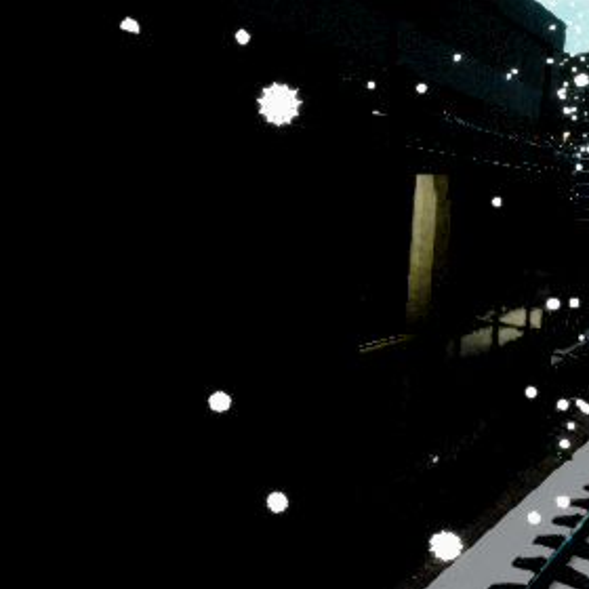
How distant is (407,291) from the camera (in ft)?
44.6

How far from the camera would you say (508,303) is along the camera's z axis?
393 inches

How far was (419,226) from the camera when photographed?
43.8 feet

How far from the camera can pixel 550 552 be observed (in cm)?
838

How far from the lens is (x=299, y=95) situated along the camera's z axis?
44.8 feet

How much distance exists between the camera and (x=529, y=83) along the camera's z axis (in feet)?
76.7

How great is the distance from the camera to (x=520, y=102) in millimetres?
23005

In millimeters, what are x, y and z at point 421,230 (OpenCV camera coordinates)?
(2534, -1247, 13323)

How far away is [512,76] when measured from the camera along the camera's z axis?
72.6 feet

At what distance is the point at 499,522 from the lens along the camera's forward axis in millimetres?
9417
